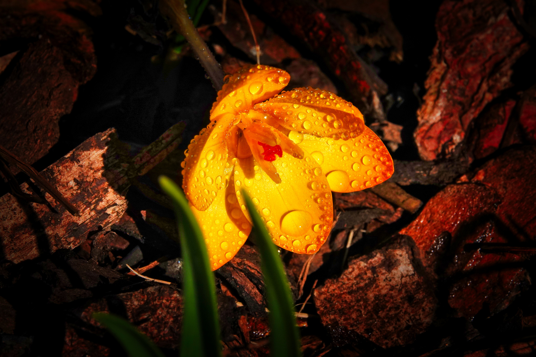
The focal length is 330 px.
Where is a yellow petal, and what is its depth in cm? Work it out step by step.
Pixel: (314, 113)
Edges: (254, 105), (364, 122)
Size in pixels = √((364 − 254)² + (122 − 105)²) = 111 px
Real size ≈ 2.4 cm
Depth = focal length × real size / size in pixels = 330 × 2.4 / 111 = 7.1 cm
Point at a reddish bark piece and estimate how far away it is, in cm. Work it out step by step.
Pixel: (379, 297)
Edges: (316, 304), (432, 291)
Size in pixels = √((432 − 316)² + (304 − 291)²) = 117 px
Real size ≈ 2.9 cm
Depth = focal length × real size / size in pixels = 330 × 2.9 / 117 = 8.2 cm
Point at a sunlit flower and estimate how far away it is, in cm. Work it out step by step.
Pixel: (276, 161)
Edges: (190, 203), (363, 121)
Size in pixels = √((363 − 190)² + (203 − 121)²) = 191 px
Real size ≈ 4.1 cm
Depth = focal length × real size / size in pixels = 330 × 4.1 / 191 = 7.1 cm
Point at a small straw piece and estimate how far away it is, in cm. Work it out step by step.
Pixel: (147, 276)
Edges: (125, 264), (170, 284)
Size in pixels = √((170 − 125)² + (284 − 264)²) = 49 px
Real size ≈ 1.2 cm
Depth = focal length × real size / size in pixels = 330 × 1.2 / 49 = 8.1 cm
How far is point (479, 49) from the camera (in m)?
0.109
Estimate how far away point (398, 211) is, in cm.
10.0
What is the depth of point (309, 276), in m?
0.094
